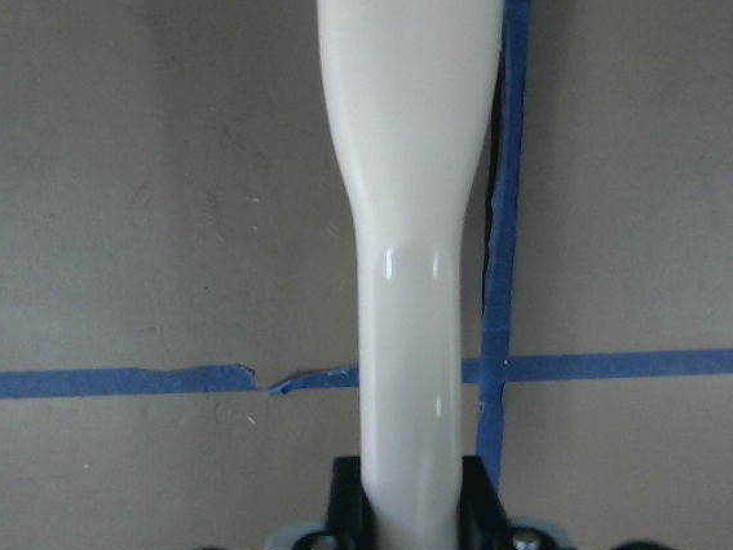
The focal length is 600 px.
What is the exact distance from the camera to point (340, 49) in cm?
12.9

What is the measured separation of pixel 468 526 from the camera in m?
0.132

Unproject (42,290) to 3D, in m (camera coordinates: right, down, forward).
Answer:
(-0.105, 0.005, 0.194)

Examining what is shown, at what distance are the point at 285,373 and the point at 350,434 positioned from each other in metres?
0.034

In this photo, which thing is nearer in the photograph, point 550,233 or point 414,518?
point 414,518

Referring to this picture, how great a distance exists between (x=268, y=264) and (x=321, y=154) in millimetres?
40

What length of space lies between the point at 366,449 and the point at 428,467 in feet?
0.048

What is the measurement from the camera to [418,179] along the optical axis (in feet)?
0.426

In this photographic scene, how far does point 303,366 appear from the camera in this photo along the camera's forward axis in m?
0.207

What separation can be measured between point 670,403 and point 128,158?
0.673 feet

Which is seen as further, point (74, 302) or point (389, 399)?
point (74, 302)

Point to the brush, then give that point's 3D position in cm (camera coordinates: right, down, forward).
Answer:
(411, 161), at (1.0, -2.5, 12.9)

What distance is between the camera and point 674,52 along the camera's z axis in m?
0.183

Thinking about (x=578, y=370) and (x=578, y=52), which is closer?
(x=578, y=52)

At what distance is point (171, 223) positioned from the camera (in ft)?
0.623

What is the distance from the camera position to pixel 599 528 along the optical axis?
0.765ft

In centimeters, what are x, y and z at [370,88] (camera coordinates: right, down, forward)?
(0.1, -4.0, 12.7)

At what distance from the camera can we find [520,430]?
0.716 feet
